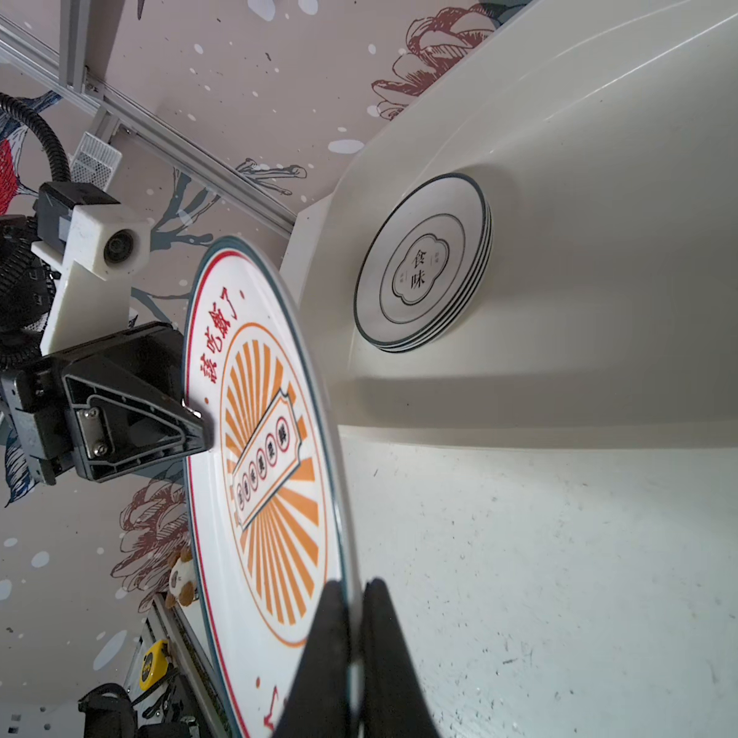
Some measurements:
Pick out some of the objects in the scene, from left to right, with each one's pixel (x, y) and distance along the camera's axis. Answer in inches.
yellow tape measure: [155, 664]; 24.0 in
white plate with black rim: [416, 275]; 17.1 in

